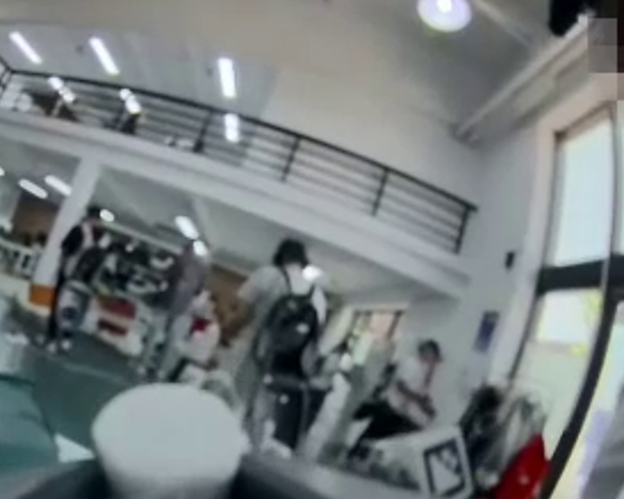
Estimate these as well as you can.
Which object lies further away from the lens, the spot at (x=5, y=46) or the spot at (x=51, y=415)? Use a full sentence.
Comparing how far the spot at (x=5, y=46) and the spot at (x=51, y=415) are from the camera, the farther is the spot at (x=5, y=46).
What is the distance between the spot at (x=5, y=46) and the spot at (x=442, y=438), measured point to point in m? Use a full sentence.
As the crow flies, the spot at (x=5, y=46) to the spot at (x=442, y=438) is 10.86 meters.
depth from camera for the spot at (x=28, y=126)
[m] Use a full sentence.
In camera coordinates, the spot at (x=28, y=126) has a depth of 3.85 meters.
